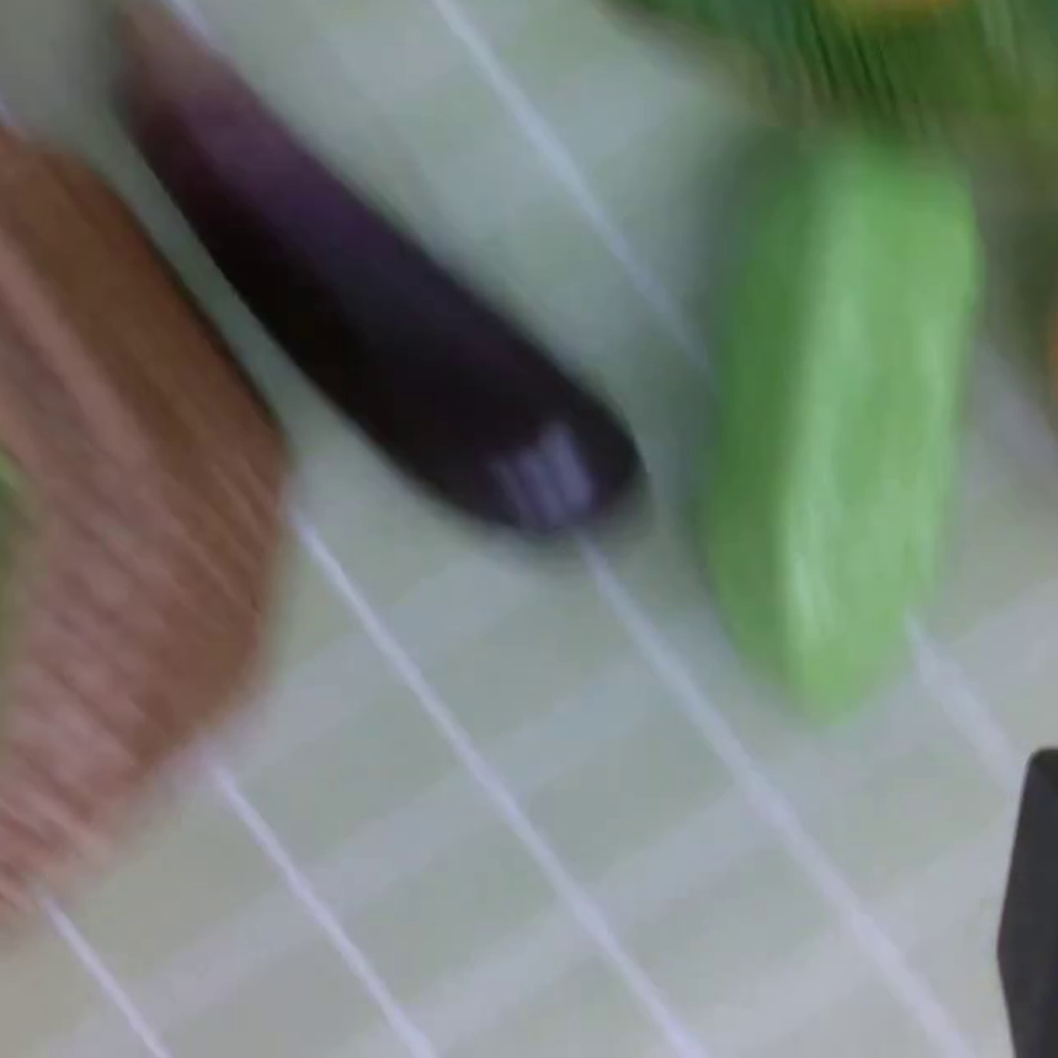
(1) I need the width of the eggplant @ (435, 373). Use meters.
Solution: 0.035 meters, roughly.
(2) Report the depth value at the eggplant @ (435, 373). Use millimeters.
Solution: Roughly 299 millimeters.
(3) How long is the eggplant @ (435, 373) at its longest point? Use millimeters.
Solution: It's about 142 millimeters long.
